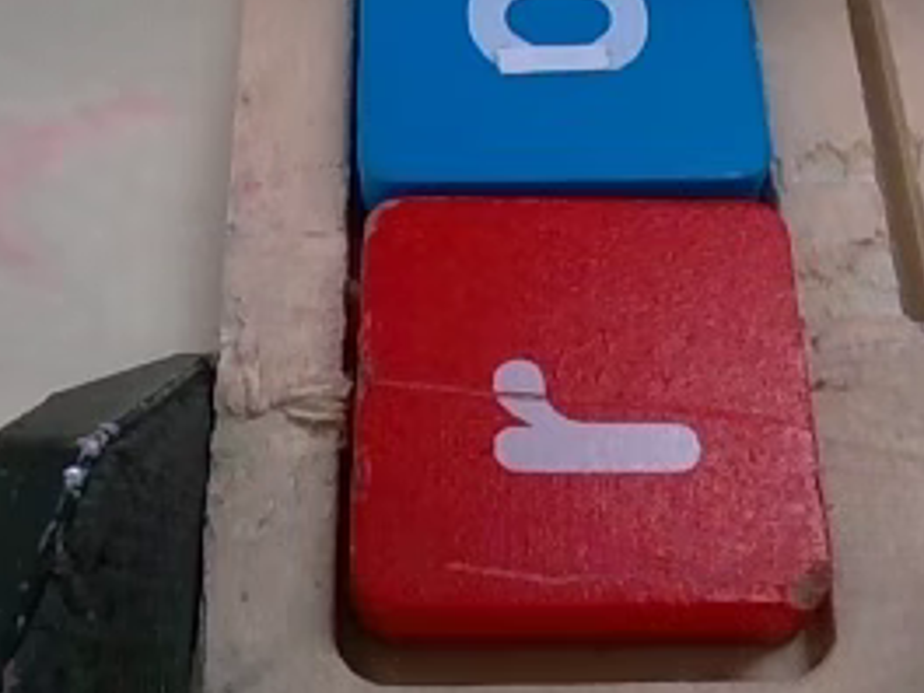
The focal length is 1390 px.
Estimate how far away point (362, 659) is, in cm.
9.0
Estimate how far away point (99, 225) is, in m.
0.11
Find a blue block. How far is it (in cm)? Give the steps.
Location: (554, 29)
Edges: (358, 42), (754, 42)
Apparent size = 754 - 358 = 396 px
Physical size ≈ 3.1 cm
Distance = focal length × physical size / apparent size = 1390 × 3.1 / 396 = 10.9 cm
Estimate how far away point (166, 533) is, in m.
0.09
